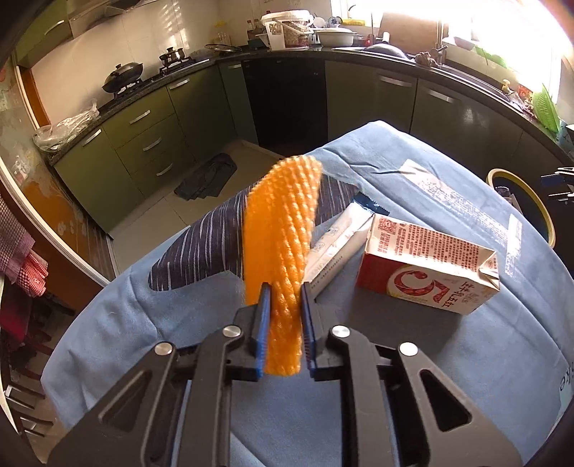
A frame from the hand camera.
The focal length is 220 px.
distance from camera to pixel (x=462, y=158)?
0.559 metres.
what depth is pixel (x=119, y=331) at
0.146 metres.
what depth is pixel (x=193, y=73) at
1.067 metres.
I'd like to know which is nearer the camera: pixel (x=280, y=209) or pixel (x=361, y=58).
Pixel (x=280, y=209).
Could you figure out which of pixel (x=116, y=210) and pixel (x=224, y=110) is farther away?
Pixel (x=224, y=110).
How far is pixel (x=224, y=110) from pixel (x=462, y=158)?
1.525 metres.
